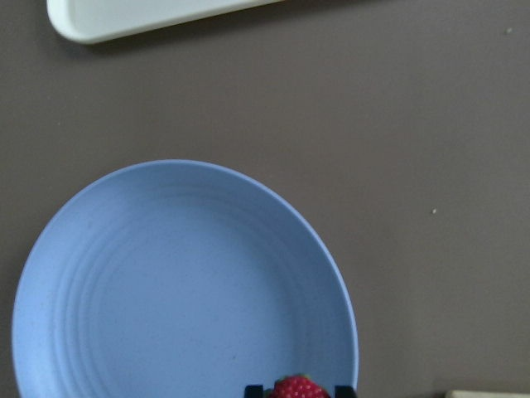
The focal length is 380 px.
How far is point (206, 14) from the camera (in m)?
0.267
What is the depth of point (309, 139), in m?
0.254
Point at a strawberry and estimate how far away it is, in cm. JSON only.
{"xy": [296, 385], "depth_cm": 13.1}
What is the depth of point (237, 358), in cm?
24.8
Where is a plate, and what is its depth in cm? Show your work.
Pixel: (177, 281)
Edges: (20, 280), (340, 276)
Size in pixels = √((340 − 20)² + (280 − 276)²) = 320 px
Physical size ≈ 20.6 cm
Distance from the camera = focal length × physical size ÷ size in pixels = 380 × 20.6 ÷ 320 = 24.5 cm
